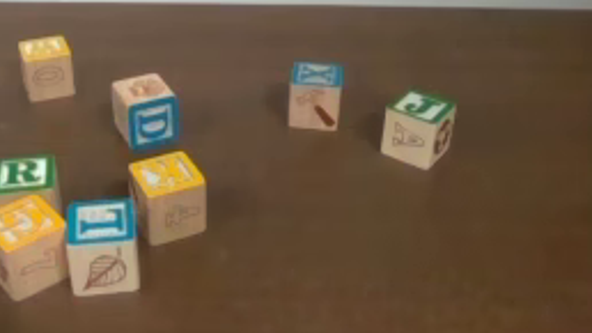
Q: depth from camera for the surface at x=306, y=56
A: about 54.4 centimetres
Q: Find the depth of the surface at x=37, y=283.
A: about 33.2 centimetres
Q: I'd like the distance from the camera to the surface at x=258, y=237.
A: about 37.8 centimetres
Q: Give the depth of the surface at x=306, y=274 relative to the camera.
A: about 35.9 centimetres
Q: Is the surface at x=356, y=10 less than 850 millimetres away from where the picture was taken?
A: yes
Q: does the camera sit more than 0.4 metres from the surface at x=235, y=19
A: yes
